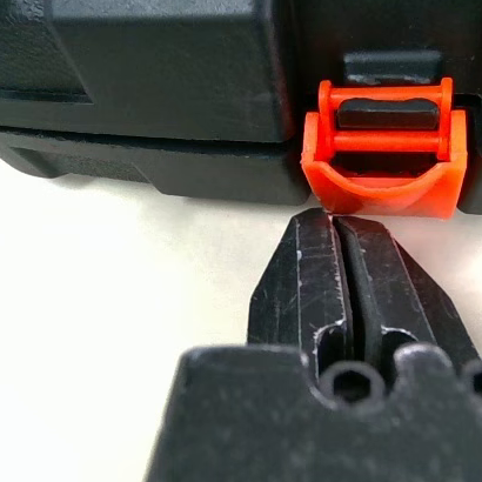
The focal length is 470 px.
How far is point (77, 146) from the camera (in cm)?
9.9
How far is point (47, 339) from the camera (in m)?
0.11
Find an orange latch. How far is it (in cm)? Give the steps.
Pixel: (429, 194)
Edge pixels: (303, 148), (466, 148)
Size in the image = 466 − 303 = 163 px
Physical size ≈ 2.6 cm
Distance from the camera = focal length × physical size / size in the image = 470 × 2.6 / 163 = 7.5 cm
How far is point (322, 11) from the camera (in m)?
0.07
